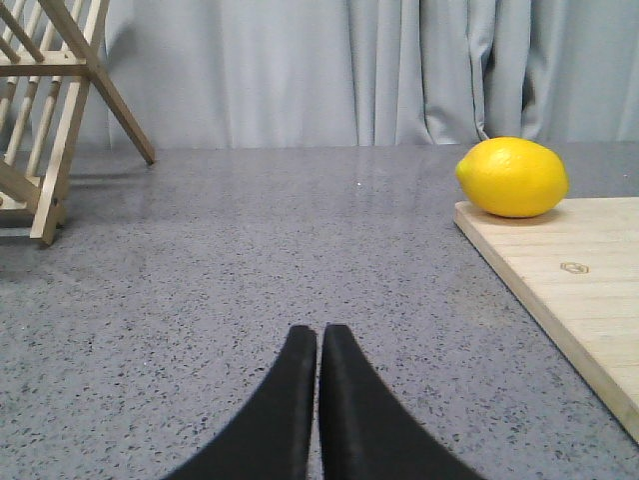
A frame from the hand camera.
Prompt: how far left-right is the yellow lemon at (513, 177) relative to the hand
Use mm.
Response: right by 151 millimetres

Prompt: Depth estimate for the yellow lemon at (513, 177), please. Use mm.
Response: about 375 millimetres

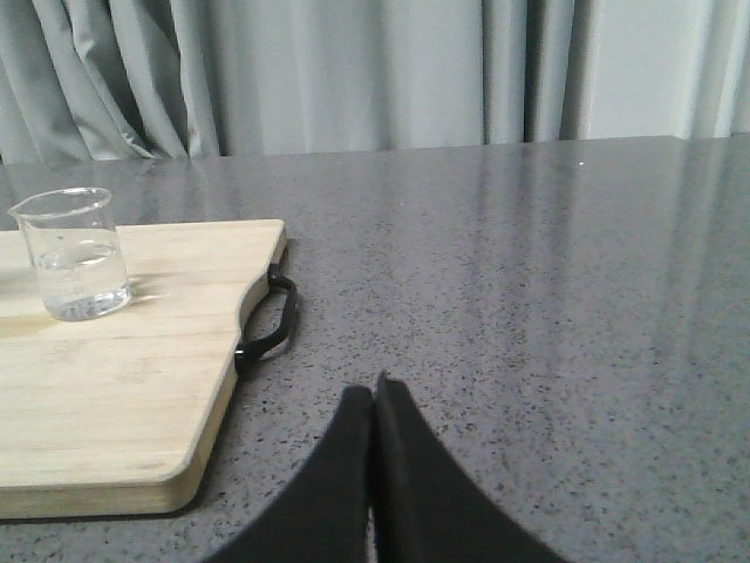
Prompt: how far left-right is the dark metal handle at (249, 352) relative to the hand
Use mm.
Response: left by 63 millimetres

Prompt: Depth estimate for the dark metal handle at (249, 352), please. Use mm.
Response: about 285 millimetres

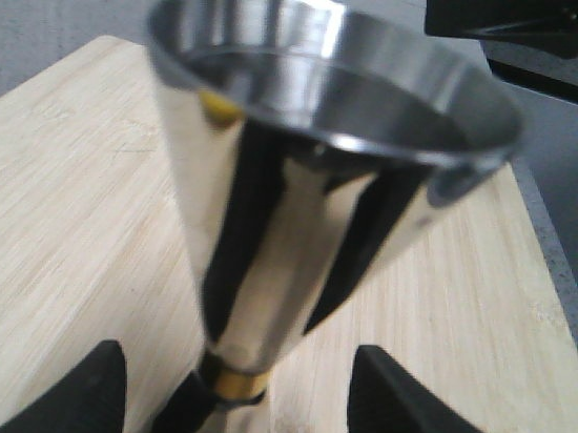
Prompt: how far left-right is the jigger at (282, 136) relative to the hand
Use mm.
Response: right by 3 millimetres

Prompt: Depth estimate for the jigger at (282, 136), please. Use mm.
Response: about 48 millimetres

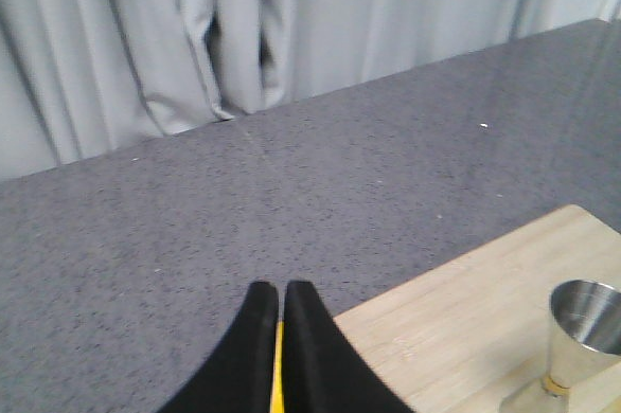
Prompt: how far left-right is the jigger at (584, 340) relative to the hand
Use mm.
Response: right by 166 millimetres

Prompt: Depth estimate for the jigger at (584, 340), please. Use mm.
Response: about 286 millimetres

